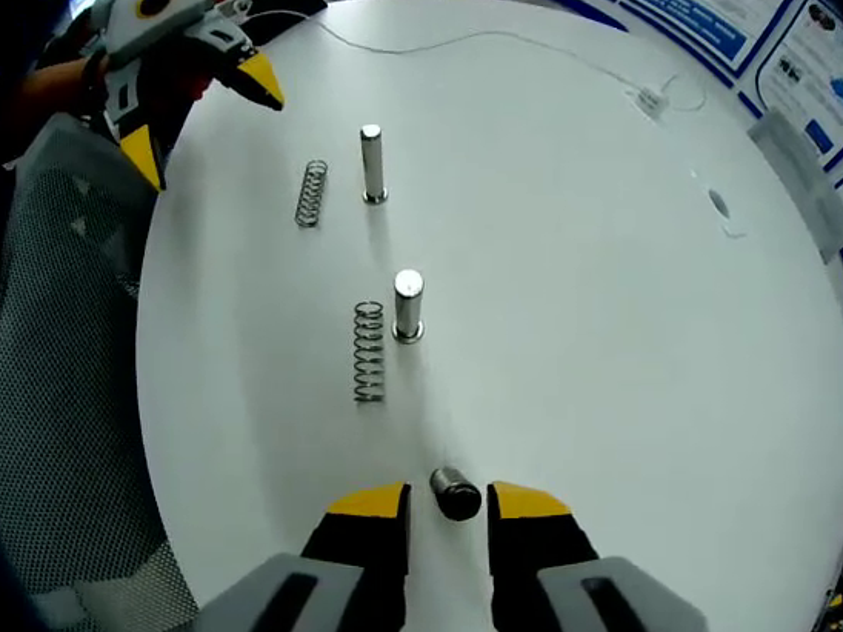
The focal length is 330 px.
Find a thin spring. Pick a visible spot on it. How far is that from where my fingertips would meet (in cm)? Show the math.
Where the fingertips would meet: at (460, 481), depth ≈ 12.5 cm
Thin spring: at (368, 332), depth ≈ 17.3 cm
Forward = object depth − fingertip depth = 17.3 − 12.5 = 4.8 cm
Right of the fingertips ≈ -4.9 cm
Down from the fingertips ≈ -6.2 cm
Distance = √(forward² + right² + down²) = √(4.8² + (-4.9)² + (-6.2)²) = 9.2 cm
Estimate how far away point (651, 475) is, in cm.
16.8
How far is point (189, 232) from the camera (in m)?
0.178
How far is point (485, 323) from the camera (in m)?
0.184
